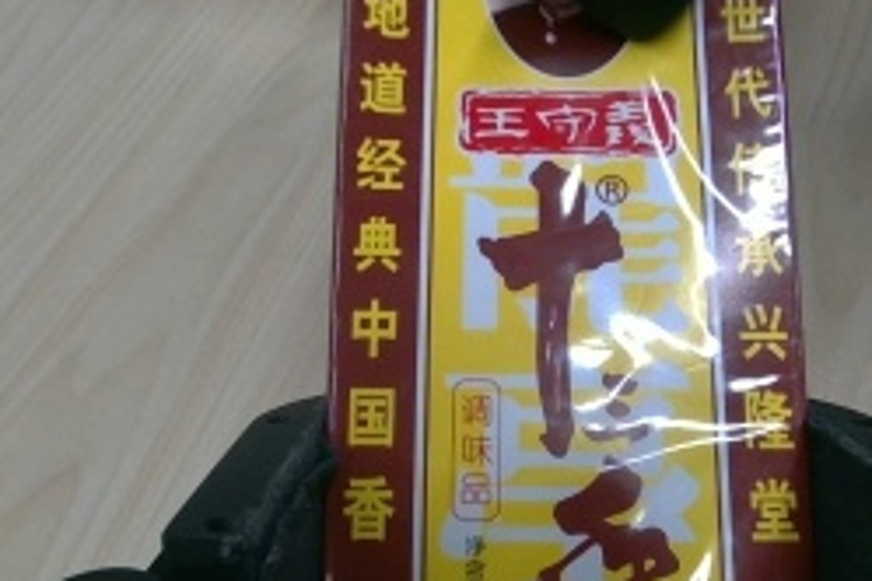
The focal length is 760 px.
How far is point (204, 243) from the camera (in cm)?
22.4
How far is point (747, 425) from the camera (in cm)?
8.2
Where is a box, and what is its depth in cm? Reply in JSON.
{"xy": [569, 516], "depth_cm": 8.0}
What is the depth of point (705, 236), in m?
0.087
